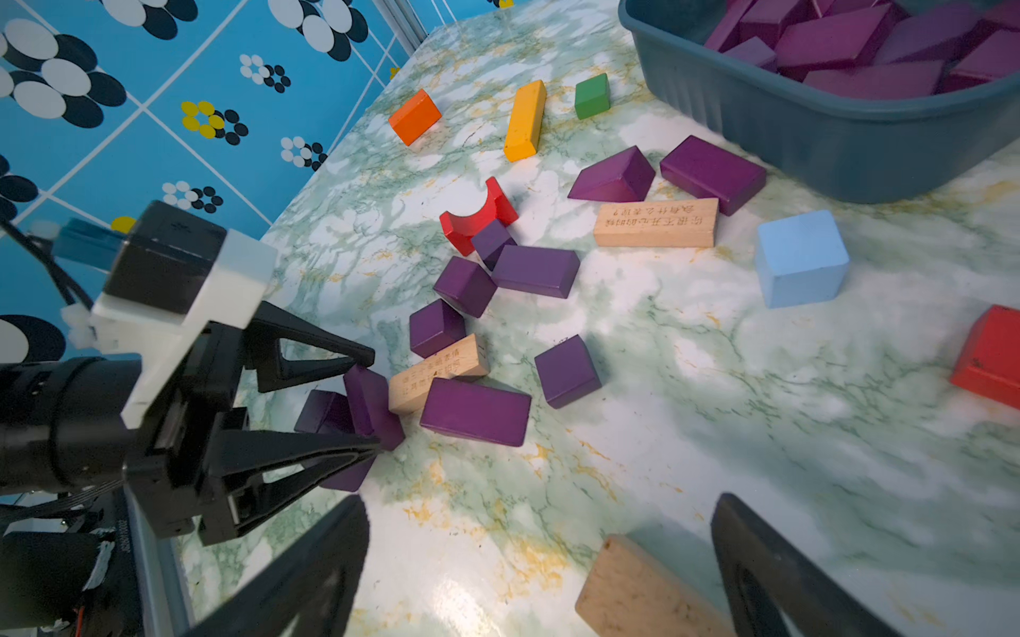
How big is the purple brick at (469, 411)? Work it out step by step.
Actual span: about 7.0 cm
Edges: (426, 402), (527, 423)
Apparent span = sqrt((527 - 426)^2 + (423 - 402)^2) = 103 px
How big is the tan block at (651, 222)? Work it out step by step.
Actual span: about 7.7 cm
Edges: (595, 222), (716, 222)
Apparent span = 716 - 595 = 121 px
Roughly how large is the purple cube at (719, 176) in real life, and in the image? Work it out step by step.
Actual span: about 6.2 cm
Edges: (674, 149), (752, 196)
Apparent span = sqrt((752 - 674)^2 + (196 - 149)^2) = 91 px
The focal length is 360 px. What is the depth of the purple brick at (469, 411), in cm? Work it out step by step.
Depth = focal length * actual span / apparent span = 360 * 7.0 / 103 = 24.5 cm
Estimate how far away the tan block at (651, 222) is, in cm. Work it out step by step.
Depth = focal length * actual span / apparent span = 360 * 7.7 / 121 = 22.9 cm
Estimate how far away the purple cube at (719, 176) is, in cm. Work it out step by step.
Depth = focal length * actual span / apparent span = 360 * 6.2 / 91 = 24.5 cm
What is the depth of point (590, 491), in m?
0.198
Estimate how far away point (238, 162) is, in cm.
54.6
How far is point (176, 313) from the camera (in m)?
0.156
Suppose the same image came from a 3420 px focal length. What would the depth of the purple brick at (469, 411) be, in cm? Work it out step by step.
Depth = focal length * actual span / apparent span = 3420 * 7.0 / 103 = 232.4 cm
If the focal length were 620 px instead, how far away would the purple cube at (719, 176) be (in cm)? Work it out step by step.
Depth = focal length * actual span / apparent span = 620 * 6.2 / 91 = 42.2 cm
